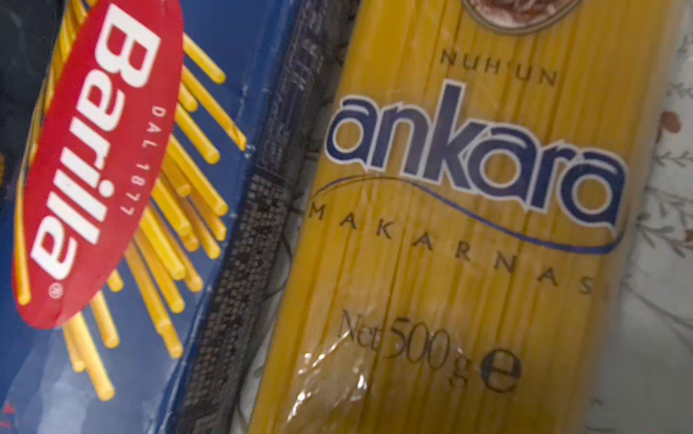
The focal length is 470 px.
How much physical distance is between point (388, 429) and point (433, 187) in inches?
2.15

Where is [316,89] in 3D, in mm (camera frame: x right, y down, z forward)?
(-8, -32, 134)

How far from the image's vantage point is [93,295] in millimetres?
116

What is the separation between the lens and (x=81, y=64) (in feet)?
0.406

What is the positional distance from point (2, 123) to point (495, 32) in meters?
0.150

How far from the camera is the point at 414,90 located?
0.118 m

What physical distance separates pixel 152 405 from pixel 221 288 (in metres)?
0.030

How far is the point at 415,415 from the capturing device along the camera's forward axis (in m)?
0.107

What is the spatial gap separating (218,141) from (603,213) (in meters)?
0.093

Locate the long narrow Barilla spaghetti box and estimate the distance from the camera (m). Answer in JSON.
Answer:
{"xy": [96, 195], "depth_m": 0.118}

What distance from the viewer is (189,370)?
0.379ft

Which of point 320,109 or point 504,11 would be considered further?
point 320,109

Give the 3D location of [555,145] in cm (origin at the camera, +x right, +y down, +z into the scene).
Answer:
(4.9, -1.6, 10.7)

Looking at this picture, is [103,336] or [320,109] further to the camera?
[320,109]

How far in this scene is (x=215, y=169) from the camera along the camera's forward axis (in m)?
0.120

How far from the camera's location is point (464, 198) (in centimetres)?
11.1

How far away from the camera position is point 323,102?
0.139m

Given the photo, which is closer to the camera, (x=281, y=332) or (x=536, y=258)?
(x=536, y=258)
